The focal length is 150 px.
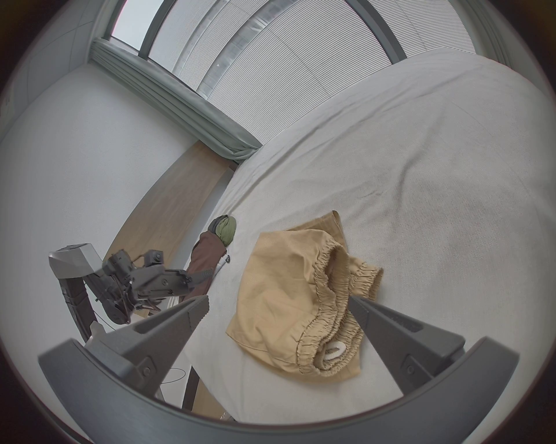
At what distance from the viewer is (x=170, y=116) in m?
1.013

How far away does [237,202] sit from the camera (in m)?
0.727

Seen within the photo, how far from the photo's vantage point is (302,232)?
0.258 metres

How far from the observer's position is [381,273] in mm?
147

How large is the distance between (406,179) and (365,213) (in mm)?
91

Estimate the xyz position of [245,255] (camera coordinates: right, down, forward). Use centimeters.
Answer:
(-9.4, 9.6, 42.5)

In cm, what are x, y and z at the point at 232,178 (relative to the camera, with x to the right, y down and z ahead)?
(-39.4, -38.3, 126.3)

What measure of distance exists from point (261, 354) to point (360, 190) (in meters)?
0.310

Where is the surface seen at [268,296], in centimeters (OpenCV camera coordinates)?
(-1.6, 13.1, 24.9)

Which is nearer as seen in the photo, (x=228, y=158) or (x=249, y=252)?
(x=249, y=252)

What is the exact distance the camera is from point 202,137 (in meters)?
1.146

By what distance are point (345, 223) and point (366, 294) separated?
131 millimetres

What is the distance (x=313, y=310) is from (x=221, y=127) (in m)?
1.415

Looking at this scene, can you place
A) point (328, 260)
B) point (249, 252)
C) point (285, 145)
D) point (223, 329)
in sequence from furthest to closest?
point (285, 145) → point (249, 252) → point (223, 329) → point (328, 260)

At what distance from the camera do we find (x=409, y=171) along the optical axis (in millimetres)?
193

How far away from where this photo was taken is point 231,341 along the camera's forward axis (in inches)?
10.65

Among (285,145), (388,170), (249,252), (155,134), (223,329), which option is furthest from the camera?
(155,134)

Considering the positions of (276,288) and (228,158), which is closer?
(276,288)

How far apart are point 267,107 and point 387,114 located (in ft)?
3.443

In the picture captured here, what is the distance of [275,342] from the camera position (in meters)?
0.155

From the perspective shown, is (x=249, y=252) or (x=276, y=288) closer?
(x=276, y=288)

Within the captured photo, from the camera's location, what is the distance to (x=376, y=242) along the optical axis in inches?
7.40

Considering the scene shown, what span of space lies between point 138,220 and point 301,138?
42.92 inches
